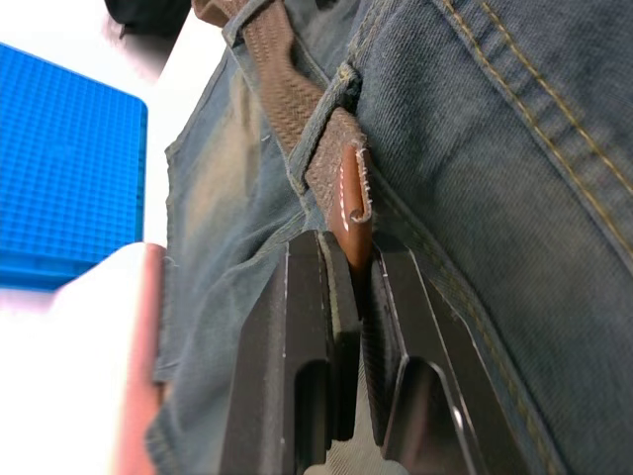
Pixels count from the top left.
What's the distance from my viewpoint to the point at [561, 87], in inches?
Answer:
3.2 inches.
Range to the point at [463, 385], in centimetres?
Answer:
5.7 centimetres.
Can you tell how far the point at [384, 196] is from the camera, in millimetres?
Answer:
102 millimetres.
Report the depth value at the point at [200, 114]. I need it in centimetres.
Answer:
36.6 centimetres.
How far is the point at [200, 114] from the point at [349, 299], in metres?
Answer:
0.343 metres.
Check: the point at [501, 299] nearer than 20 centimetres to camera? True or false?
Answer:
True.
